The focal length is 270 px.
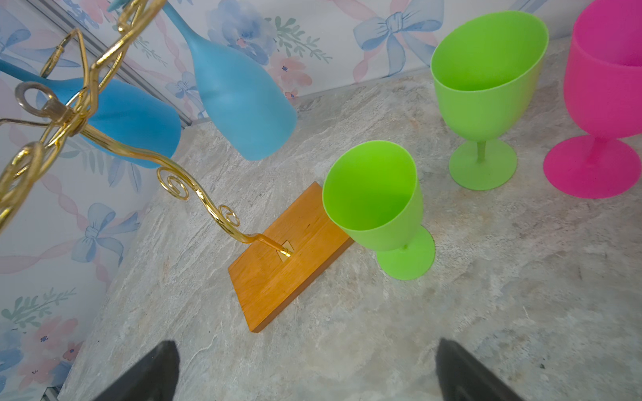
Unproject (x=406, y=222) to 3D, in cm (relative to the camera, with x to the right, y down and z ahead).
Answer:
(6.9, 1.8, 22.3)

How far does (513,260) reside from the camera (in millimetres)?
303

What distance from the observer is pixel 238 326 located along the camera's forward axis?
425 millimetres

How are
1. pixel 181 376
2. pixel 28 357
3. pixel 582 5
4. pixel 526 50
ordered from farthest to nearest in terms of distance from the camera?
pixel 28 357 → pixel 181 376 → pixel 582 5 → pixel 526 50

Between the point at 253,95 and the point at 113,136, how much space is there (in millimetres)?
153

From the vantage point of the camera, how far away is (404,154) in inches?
9.12

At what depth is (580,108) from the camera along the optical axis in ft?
0.755

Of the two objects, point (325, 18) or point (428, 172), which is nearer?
point (428, 172)

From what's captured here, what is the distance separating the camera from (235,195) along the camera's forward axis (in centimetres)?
56.7

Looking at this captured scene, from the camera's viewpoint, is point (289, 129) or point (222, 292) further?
point (222, 292)

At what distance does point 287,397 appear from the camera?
344mm

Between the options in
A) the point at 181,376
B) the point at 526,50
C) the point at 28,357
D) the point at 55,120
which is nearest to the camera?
the point at 55,120

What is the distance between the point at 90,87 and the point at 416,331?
0.368 m

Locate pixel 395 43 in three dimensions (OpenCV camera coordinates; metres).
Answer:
(0.129, -0.257, 0.476)

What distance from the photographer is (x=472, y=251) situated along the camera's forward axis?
32.4 cm

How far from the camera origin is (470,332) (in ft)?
0.957

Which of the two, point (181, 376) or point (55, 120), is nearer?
point (55, 120)

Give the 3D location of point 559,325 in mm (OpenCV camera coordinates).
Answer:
(226, 111, 265)

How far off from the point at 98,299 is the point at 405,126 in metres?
0.837

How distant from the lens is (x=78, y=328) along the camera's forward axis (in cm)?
63.1

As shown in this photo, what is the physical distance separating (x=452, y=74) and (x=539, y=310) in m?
0.238

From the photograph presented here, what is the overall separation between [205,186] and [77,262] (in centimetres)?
36.8

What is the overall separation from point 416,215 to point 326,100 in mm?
398
